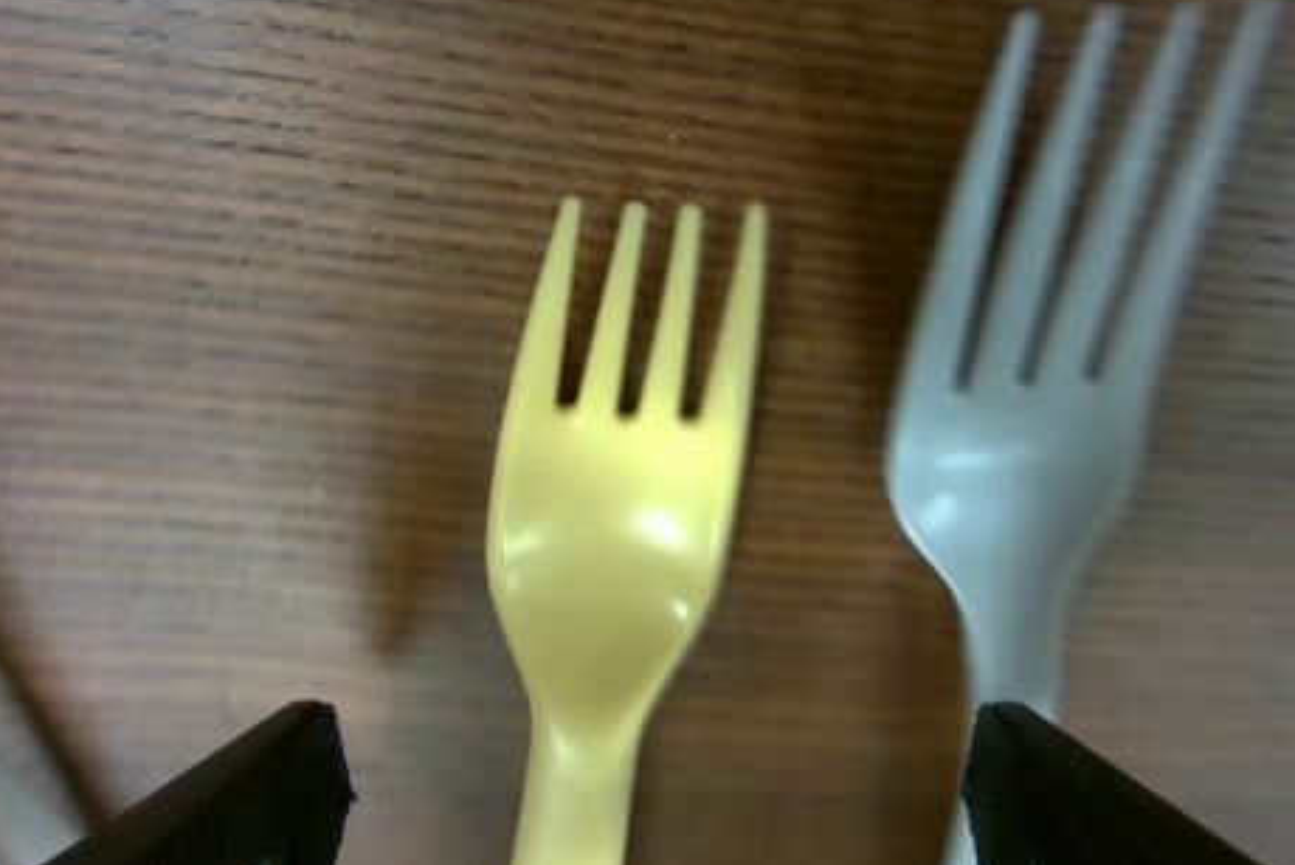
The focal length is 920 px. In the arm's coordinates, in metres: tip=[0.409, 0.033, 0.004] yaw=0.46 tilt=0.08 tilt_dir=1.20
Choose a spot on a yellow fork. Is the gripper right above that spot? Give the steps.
Yellow fork: at (620, 533)
Spot straight below the gripper: (655, 704)
Gap right in the picture ~ -0.004 m
Gap up in the picture ~ 0.021 m
Picture right, in the arm's axes = (cos(yaw), sin(yaw)) = (cos(0.46), sin(0.46)) = (0.896, 0.444)
Picture up, in the arm's axes = (-sin(yaw), cos(yaw)) = (-0.444, 0.896)
Move = gap right * picture right + gap up * picture up = -0.004 * (0.896, 0.444) + 0.021 * (-0.444, 0.896) = (-0.013, 0.017) m
Target = tip + move = (0.409, 0.033) + (-0.013, 0.017) = (0.396, 0.050) m
Distance to move = sqrt((-0.013)**2 + 0.017**2) = 0.021 m
Lined up (within 0.02 m)? 0.021 >= 0.02, so no
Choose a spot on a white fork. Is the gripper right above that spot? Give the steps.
White fork: at (1088, 336)
Spot straight below the gripper: (655, 704)
Gap right in the picture ~ 0.045 m
Gap up in the picture ~ 0.040 m
Picture right, in the arm's axes = (cos(yaw), sin(yaw)) = (cos(0.46), sin(0.46)) = (0.896, 0.444)
Picture up, in the arm's axes = (-sin(yaw), cos(yaw)) = (-0.444, 0.896)
Move = gap right * picture right + gap up * picture up = 0.045 * (0.896, 0.444) + 0.040 * (-0.444, 0.896) = (0.023, 0.056) m
Target = tip + move = (0.409, 0.033) + (0.023, 0.056) = (0.432, 0.089) m
Distance to move = sqrt(0.023**2 + 0.056**2) = 0.061 m
Lined up (within 0.02 m)? 0.061 >= 0.02, so no
